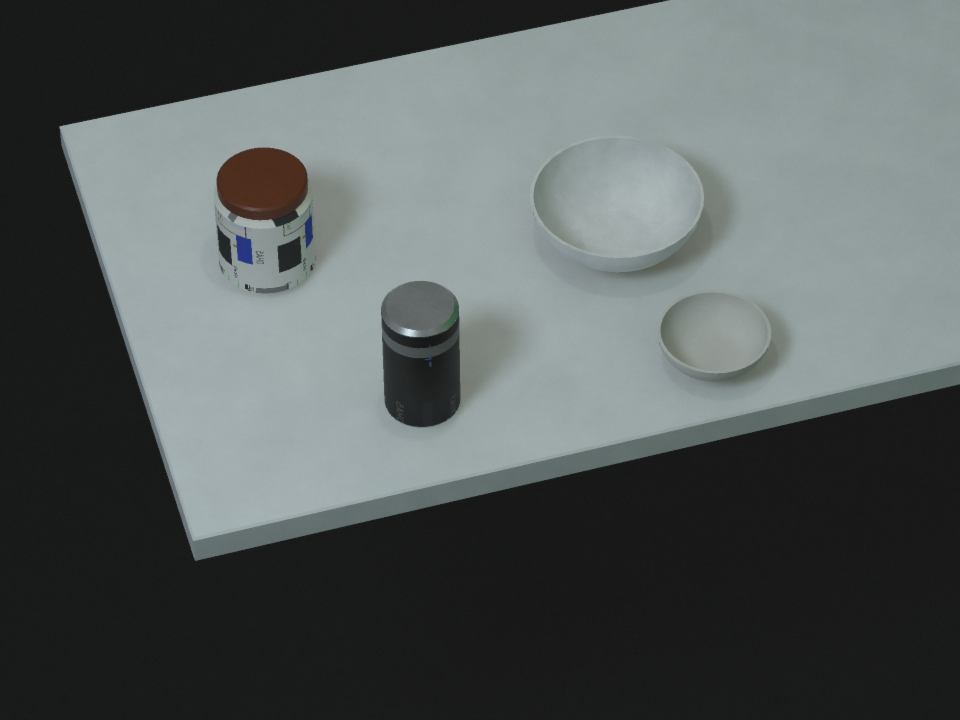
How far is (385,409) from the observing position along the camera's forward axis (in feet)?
10.593

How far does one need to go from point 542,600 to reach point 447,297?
2.783ft

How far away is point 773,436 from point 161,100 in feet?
2.917

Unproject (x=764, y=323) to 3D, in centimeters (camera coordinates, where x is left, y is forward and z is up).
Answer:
(-24.9, 325.4, 3.2)

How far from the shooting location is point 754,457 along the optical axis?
160.25 inches

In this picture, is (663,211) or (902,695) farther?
(902,695)

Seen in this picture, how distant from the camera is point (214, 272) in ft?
10.966

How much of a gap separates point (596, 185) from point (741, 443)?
29.79 inches

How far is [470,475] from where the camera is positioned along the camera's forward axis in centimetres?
317.8

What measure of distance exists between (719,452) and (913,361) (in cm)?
82.7

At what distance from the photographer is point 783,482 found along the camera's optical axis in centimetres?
404.6

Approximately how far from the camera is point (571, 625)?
3.913 meters

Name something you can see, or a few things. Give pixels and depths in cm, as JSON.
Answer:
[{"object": "jar", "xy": [264, 220], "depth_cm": 325.6}]

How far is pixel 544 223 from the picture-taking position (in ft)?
10.969

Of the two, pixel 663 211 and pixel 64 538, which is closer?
pixel 663 211

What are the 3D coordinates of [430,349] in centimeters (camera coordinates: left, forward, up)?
(4.2, 313.8, 0.9)

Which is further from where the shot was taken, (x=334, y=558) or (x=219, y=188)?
(x=334, y=558)

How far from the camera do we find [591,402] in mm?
3233
